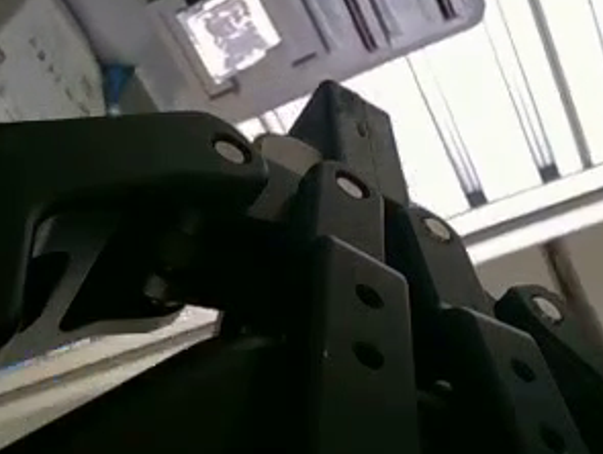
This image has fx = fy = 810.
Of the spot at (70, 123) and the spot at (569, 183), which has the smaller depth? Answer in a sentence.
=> The spot at (70, 123) is closest.
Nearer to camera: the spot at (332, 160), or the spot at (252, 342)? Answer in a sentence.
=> The spot at (252, 342) is nearer.
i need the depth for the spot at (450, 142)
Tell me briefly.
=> Roughly 404 millimetres.
